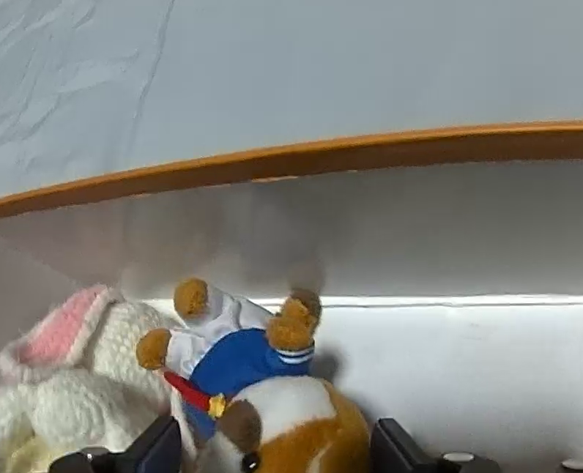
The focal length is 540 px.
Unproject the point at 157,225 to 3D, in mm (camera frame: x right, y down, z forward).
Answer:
(-47, -4, 188)

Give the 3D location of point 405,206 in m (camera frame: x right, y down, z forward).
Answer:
(0.033, -0.009, 0.156)

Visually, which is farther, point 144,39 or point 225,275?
point 144,39

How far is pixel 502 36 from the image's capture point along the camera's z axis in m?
0.29

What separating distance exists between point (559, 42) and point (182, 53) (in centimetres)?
25.3

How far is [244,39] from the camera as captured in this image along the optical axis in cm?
36.1

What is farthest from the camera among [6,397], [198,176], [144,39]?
[144,39]

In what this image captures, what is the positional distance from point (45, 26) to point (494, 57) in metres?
0.44

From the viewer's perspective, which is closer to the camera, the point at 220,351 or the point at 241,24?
the point at 220,351

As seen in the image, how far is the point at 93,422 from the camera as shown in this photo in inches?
7.20

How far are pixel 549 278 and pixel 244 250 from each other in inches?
4.46

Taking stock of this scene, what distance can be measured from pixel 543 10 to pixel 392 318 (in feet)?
0.69

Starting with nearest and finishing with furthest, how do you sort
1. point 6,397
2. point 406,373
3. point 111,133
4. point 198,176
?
point 198,176 → point 6,397 → point 406,373 → point 111,133

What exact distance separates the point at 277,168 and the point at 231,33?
26.0 centimetres

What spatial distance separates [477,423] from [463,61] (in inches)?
7.64

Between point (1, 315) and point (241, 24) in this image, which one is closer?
point (1, 315)

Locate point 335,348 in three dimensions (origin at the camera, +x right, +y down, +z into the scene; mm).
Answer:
(19, 48, 234)

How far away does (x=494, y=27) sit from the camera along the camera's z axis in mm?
291

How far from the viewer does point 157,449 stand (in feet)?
0.36

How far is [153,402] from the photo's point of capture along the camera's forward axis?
0.650ft

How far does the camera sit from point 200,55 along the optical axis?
0.37m

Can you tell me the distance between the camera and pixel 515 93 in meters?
0.27

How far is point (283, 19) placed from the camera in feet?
1.17
